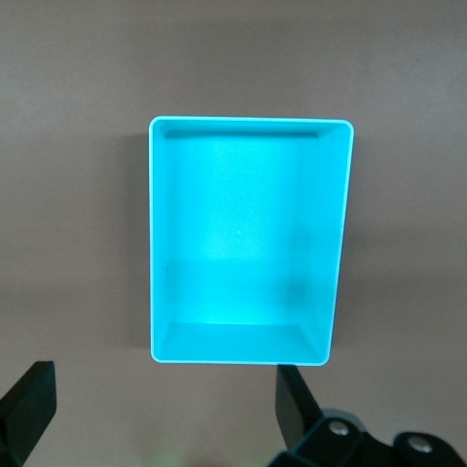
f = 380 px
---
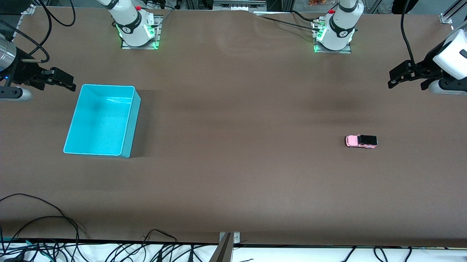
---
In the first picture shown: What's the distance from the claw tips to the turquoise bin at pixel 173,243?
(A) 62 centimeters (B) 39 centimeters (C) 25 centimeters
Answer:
(B) 39 centimeters
